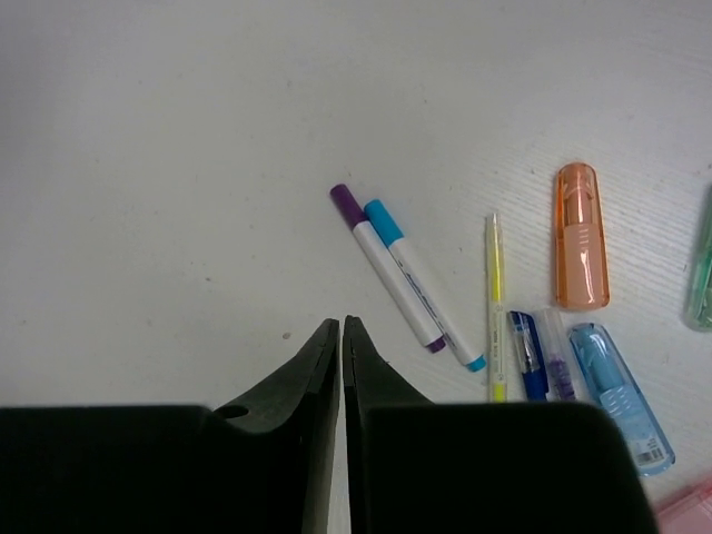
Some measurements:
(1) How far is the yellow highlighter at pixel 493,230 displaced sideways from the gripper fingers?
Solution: Maybe 0.087 m right.
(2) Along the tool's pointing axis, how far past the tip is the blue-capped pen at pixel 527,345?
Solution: 0.049 m from the fingertips.
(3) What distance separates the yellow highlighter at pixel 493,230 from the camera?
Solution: About 0.265 m.
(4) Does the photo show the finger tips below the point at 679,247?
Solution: Yes.
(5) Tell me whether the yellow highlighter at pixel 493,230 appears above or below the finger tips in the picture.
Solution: In the picture, the yellow highlighter at pixel 493,230 is above the finger tips.
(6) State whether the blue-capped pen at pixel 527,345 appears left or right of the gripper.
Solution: right
